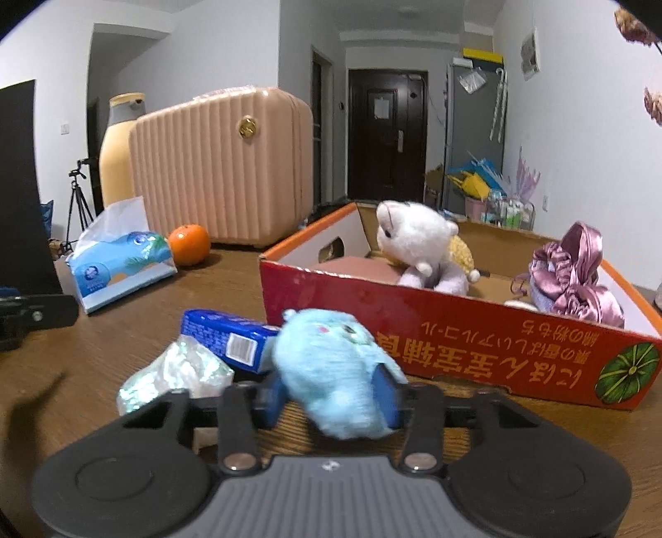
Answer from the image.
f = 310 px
What's the distance from my viewpoint to the point at (198,54)?
212.1 cm
Estimate how far from the lens the shiny crumpled wrapper located at (174,373) is.
13.4 cm
Looking at this photo, what's the depth of the small blue tissue pack located at (232,335)?
18.6 cm
Camera distance of the light blue plush toy located at (335,373)?
12.7 cm
Which sits closer to the camera, the point at (432,490) or the point at (158,86), in this frame?
the point at (432,490)
distance from camera to the point at (273,51)?
200.0 cm
what's the real distance the point at (375,39) to the shiny crumpled wrapper located at (174,373)
491.7 cm
